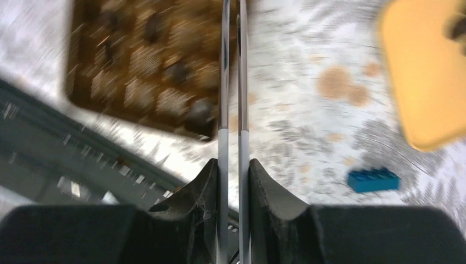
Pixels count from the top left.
the yellow tray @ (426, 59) distance from fingertips (cm):
33.7
end effector to the blue brick axial (cm):
8.5
the blue brick offset left or right of the fingertips (cm):
20.0 right
